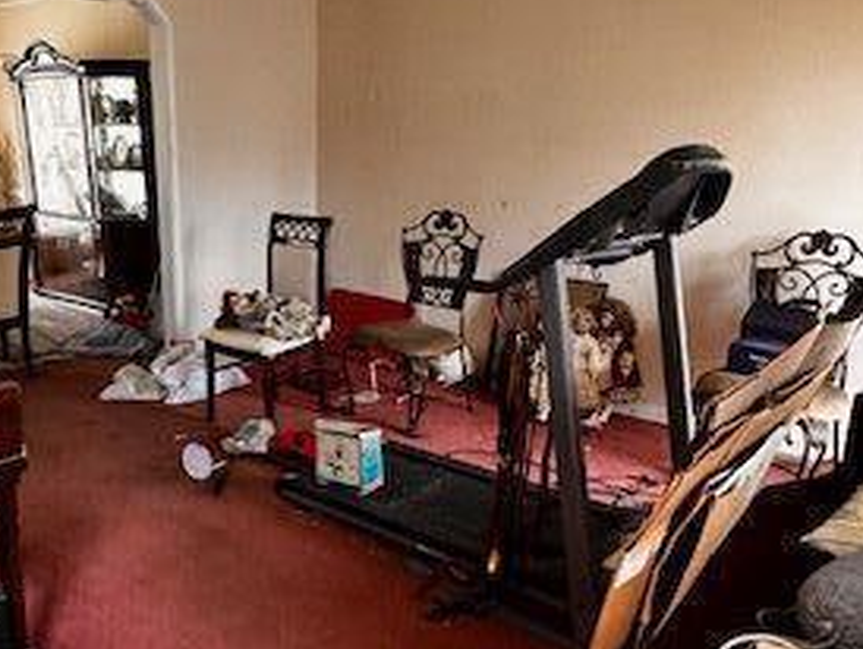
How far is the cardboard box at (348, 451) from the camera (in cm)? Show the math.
Edges: (353, 420), (353, 491)
True size ≈ 27.5 cm
Size in the image = 491 − 420 = 71 px
Focal length ≈ 770 px
Depth = focal length × true size / size in the image = 770 × 27.5 / 71 = 298.2 cm
